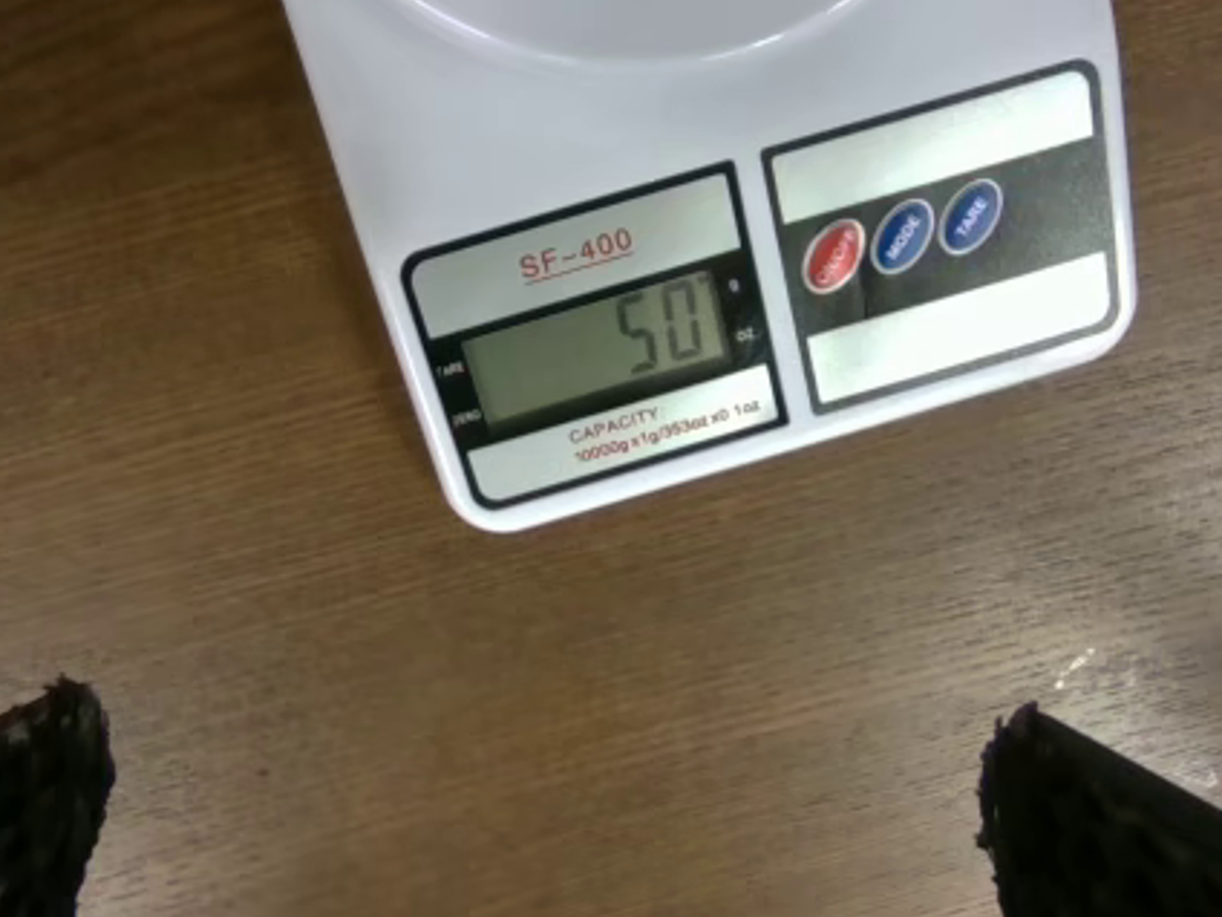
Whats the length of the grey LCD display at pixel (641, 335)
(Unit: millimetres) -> Approximately 52 millimetres
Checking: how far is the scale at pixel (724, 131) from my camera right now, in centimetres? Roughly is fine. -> Approximately 18 centimetres
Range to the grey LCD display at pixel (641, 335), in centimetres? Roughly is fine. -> Approximately 19 centimetres
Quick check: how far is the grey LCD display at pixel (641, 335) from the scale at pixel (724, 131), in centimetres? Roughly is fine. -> Approximately 4 centimetres
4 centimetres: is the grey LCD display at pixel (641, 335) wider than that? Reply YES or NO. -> NO
